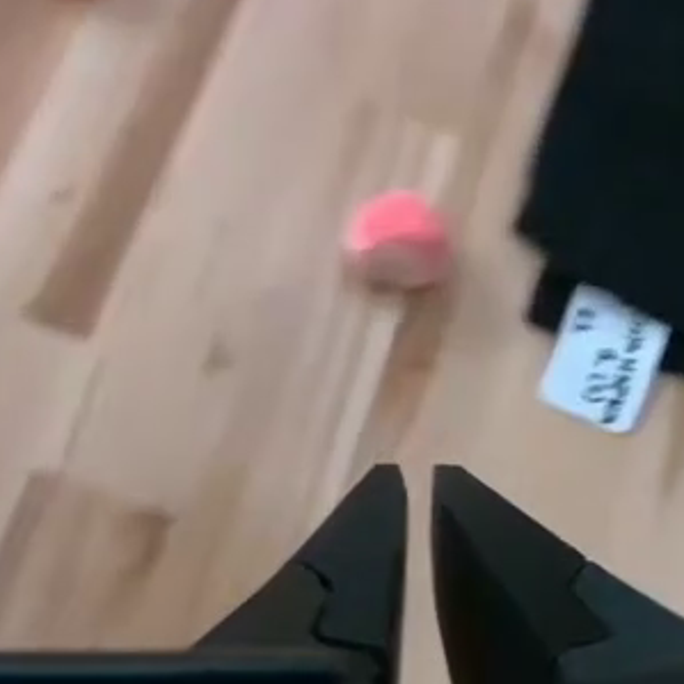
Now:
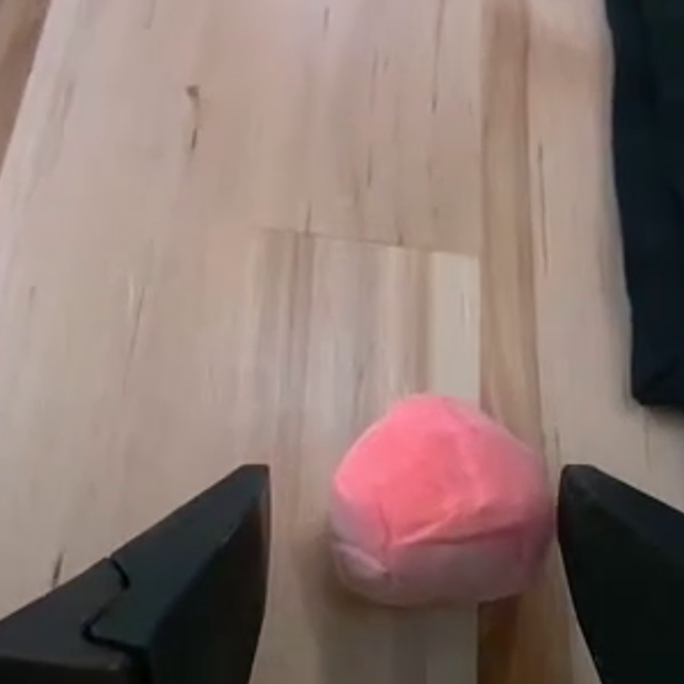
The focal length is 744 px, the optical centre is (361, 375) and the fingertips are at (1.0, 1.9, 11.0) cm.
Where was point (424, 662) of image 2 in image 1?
[374, 314]
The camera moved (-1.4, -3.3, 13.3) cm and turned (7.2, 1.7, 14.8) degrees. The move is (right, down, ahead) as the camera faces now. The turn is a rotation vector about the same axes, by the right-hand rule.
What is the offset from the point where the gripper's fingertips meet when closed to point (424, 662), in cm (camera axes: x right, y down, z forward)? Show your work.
Match in image 1: (374, 314)
Lens distortion: small
Without the rotation = (374, 314) rotated by (-7.2, -1.7, -14.8) degrees = (348, 408)
Shift in y = 408 − 662 = -254 px
Pixels from centre = 408 − 375 = 33 px
Depth = (focal length × move down − pixels from centre × move ahead) ÷ shift = (744 × (-3.3) − 33 × 13.3) ÷ (-254) = (-2455.2 − 438.9) ÷ (-254) = -2894.1 ÷ (-254) = 11.4 cm
Right of the camera = (x − centre x) × depth ÷ focal length = (424 − 361) × 11.4 ÷ 744 = 1.0 cm
Down from the camera = (y − centre y) × depth ÷ focal length = (662 − 375) × 11.4 ÷ 744 = 4.4 cm
From the fingertips = (right, down, depth) − fingertips = (1.0, 4.4, 11.4) − (1.0, 1.9, 11.0) = (0.0, 2.5, 0.4) cm
Would closing now pinch that exact spot? no
